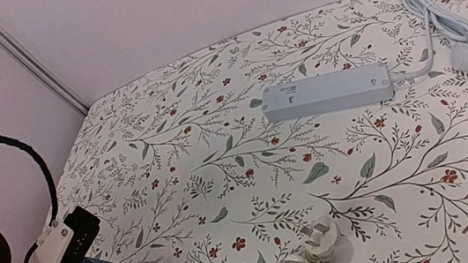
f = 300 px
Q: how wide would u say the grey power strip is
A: 48 mm
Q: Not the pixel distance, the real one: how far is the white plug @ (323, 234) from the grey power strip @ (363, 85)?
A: 188 mm
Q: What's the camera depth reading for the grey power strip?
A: 338 mm
